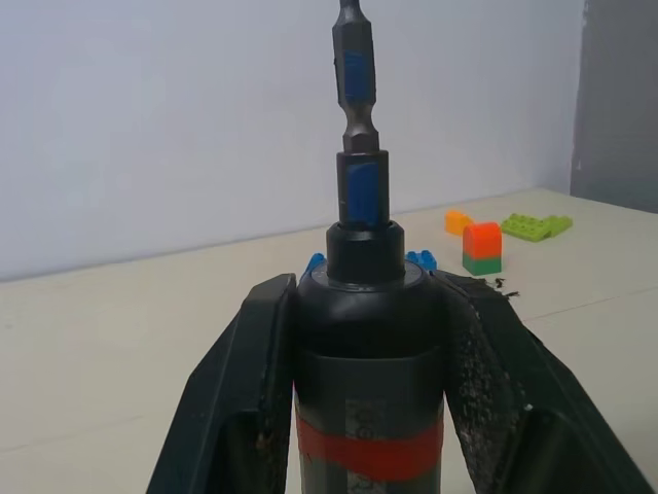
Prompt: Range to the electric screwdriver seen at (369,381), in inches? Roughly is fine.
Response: Roughly 3 inches.

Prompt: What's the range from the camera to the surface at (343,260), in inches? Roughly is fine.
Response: It's 3 inches away.

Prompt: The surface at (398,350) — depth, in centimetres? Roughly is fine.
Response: The surface at (398,350) sits about 8 centimetres away.

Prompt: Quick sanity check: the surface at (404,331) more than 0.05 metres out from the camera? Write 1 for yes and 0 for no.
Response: 1

